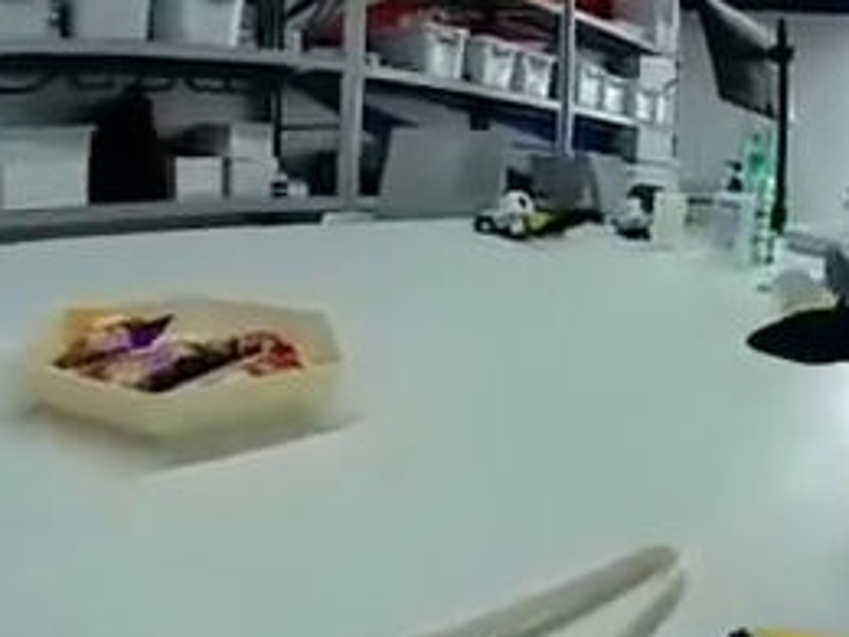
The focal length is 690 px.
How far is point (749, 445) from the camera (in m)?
0.35
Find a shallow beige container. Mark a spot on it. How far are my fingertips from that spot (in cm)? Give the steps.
Where the fingertips would meet: at (313, 607), depth ≈ 12.4 cm
Shallow beige container: at (230, 403), depth ≈ 34.6 cm
Forward = object depth - fingertip depth = 34.6 - 12.4 = 22.2 cm
Right of the fingertips ≈ -4.6 cm
Down from the fingertips ≈ -1.9 cm
Total distance = √(forward² + right² + down²) = √(22.2² + (-4.6)² + (-1.9)²) = 22.8 cm
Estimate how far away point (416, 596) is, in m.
0.23
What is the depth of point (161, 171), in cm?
254.1
